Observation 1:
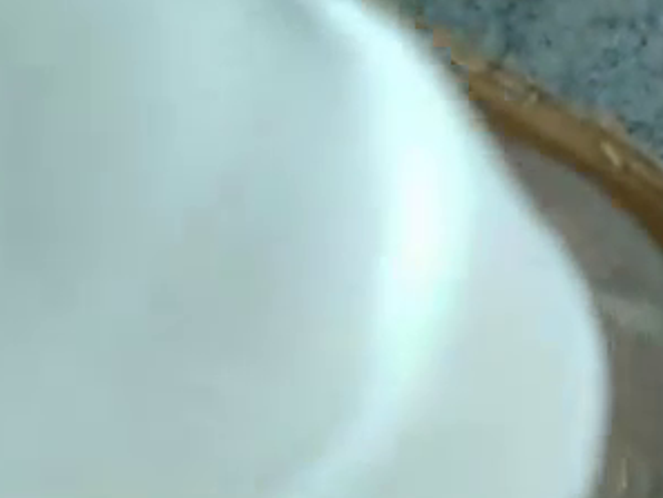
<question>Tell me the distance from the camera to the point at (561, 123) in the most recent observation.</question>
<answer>Maybe 0.113 m.</answer>
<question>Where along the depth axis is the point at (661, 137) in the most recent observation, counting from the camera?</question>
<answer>Around 0.147 m.</answer>
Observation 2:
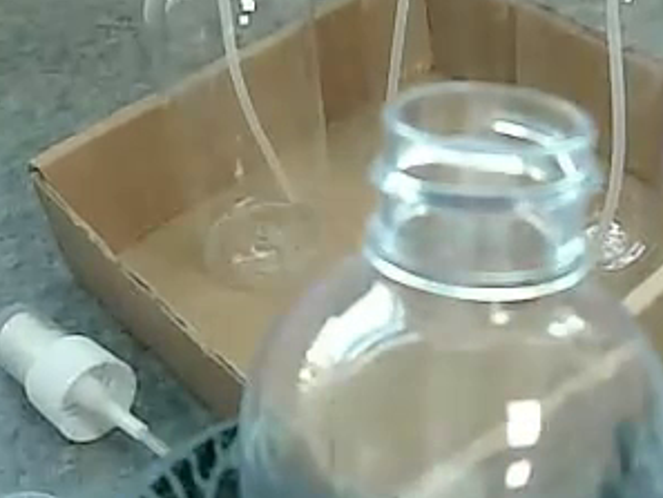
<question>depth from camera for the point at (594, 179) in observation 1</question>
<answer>It's roughly 0.114 m from the lens.</answer>
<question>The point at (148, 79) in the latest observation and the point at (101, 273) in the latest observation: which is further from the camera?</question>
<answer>The point at (148, 79) in the latest observation, it's more distant.</answer>
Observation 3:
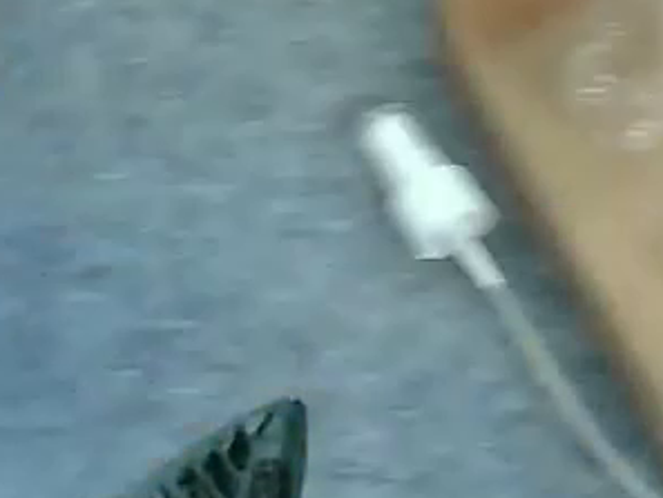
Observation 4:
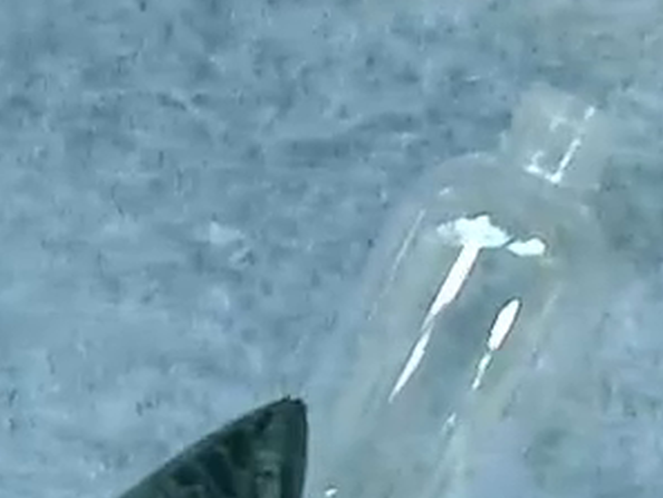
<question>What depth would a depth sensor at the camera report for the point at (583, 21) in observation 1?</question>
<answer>Close to 0.152 m.</answer>
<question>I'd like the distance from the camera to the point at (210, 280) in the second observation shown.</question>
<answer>0.292 m.</answer>
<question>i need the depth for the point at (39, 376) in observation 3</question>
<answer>Roughly 0.285 m from the viewpoint.</answer>
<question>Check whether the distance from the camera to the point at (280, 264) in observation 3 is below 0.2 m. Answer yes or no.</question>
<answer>No</answer>
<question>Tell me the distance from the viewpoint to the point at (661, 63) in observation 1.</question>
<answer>0.149 m.</answer>
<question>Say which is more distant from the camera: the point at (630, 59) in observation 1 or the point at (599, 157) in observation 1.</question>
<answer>The point at (630, 59) in observation 1.</answer>
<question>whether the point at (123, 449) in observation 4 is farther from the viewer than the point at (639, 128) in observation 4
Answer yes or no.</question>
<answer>Yes</answer>
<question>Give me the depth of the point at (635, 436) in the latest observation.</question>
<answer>About 0.190 m from the camera.</answer>
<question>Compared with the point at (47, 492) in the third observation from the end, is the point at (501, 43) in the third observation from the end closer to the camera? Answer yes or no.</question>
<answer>No</answer>
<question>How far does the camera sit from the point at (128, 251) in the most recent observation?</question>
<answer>The depth is 0.227 m.</answer>
